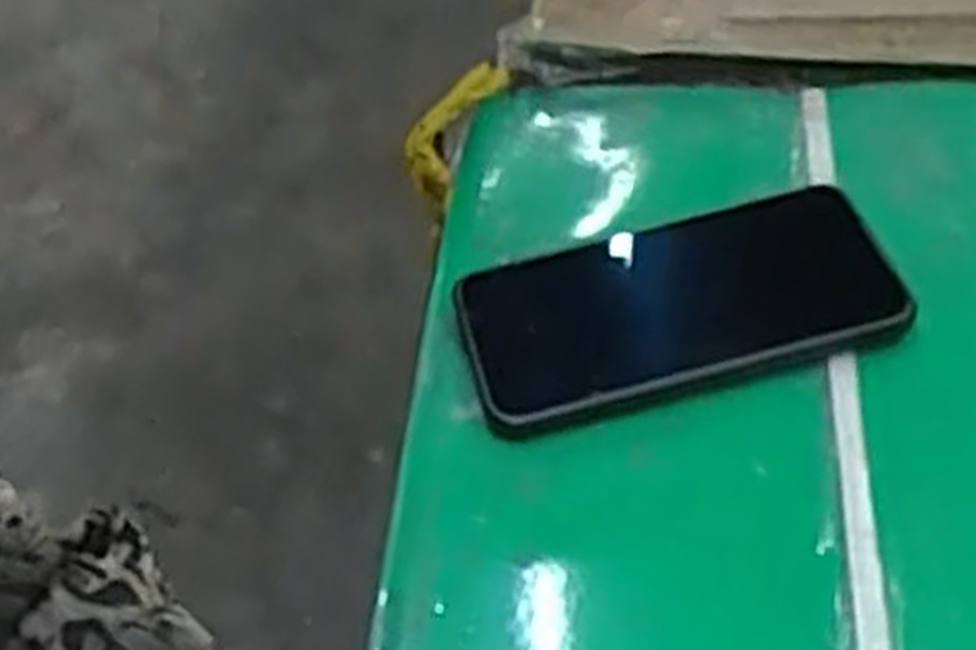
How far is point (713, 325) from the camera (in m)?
0.476
